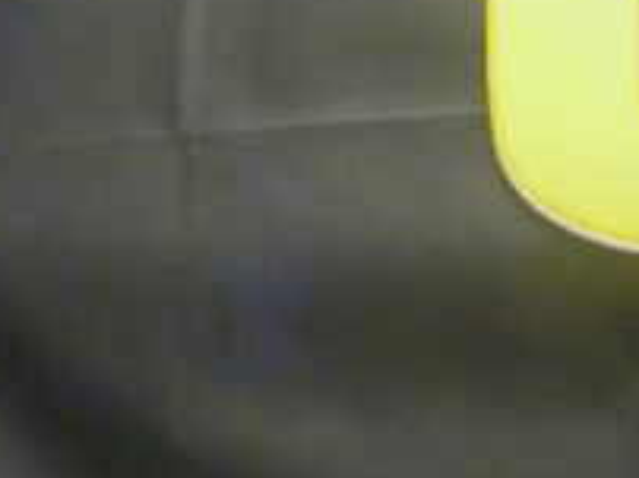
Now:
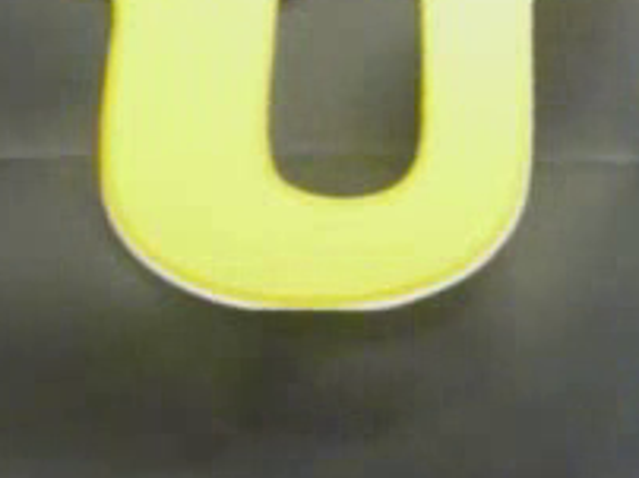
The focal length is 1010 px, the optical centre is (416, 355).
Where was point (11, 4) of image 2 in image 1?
out of view
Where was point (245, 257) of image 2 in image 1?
[638, 204]
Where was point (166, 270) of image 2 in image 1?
[564, 219]
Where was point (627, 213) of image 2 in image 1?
out of view
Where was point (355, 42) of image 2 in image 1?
out of view
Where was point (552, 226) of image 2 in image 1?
out of view
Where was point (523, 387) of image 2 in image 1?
out of view
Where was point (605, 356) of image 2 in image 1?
out of view
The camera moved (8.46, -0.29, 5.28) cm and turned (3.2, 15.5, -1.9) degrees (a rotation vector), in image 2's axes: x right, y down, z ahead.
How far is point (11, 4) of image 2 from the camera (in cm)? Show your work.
Same point in image 1: out of view, so can't triangulate
Depth by eye ≈ 66.5 cm
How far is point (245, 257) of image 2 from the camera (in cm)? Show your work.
Same point in image 1: (638, 204)
Lens distortion: too large to triangulate
Depth by eye ≈ 67.8 cm
